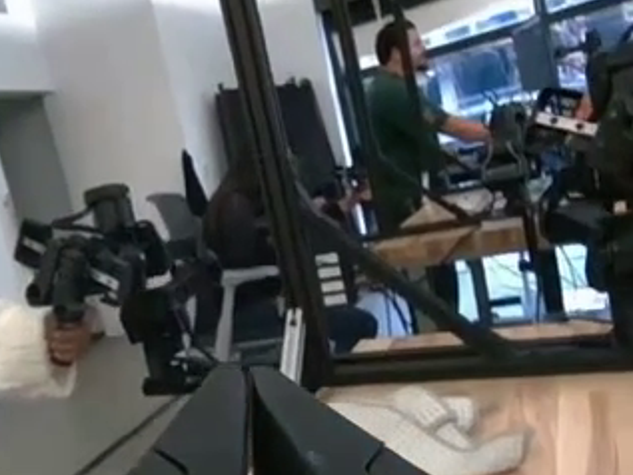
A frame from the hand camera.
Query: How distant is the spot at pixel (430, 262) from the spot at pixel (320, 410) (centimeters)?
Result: ~182.5 centimeters
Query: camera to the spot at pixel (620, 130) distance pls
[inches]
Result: ~23.2 inches
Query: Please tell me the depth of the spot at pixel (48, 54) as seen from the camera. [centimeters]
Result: ~460.7 centimeters
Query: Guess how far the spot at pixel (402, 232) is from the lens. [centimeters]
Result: ~202.1 centimeters
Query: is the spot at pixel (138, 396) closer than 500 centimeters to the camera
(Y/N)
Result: Y
